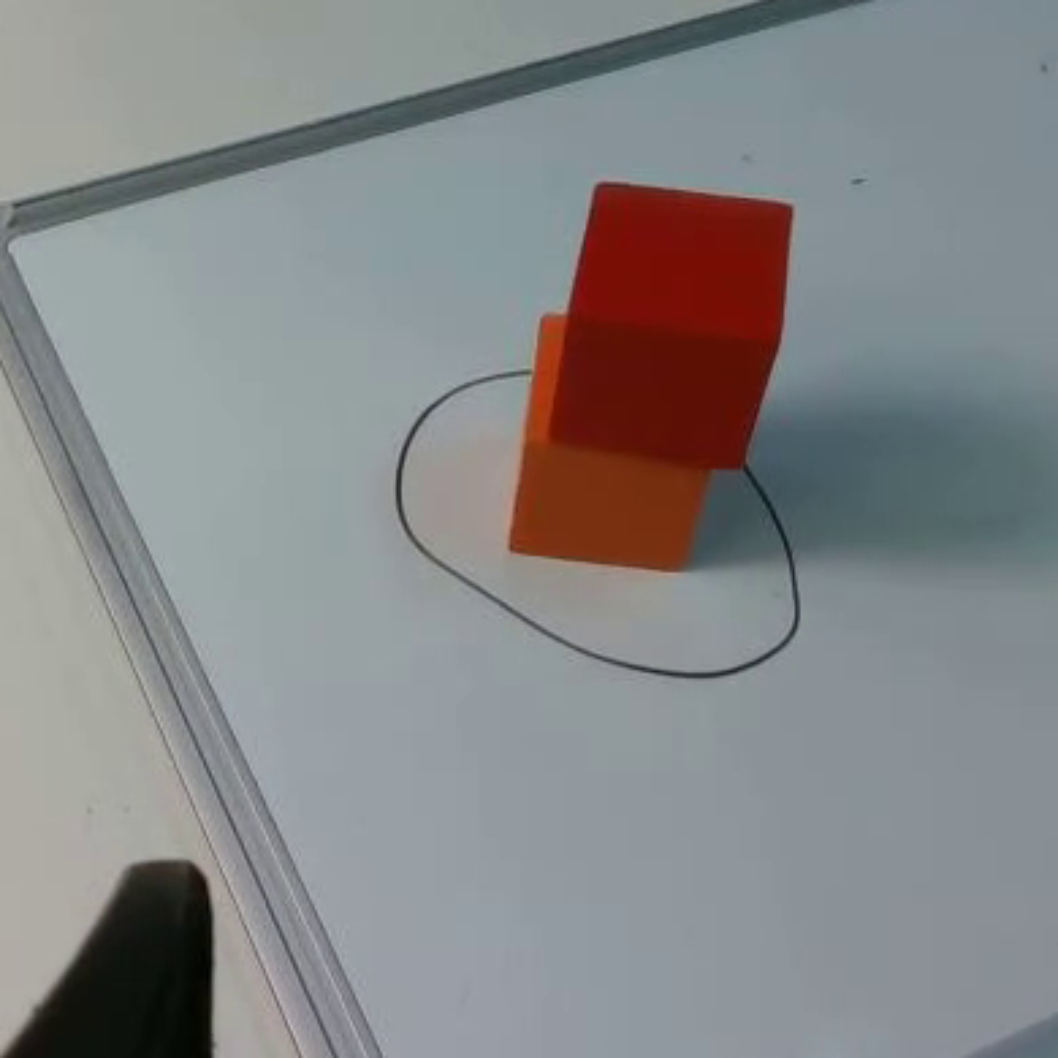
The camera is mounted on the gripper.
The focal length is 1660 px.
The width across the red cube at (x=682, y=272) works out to 4.9 centimetres.
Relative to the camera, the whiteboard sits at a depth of 41.3 centimetres.
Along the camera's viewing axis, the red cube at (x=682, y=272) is 40.7 centimetres out.
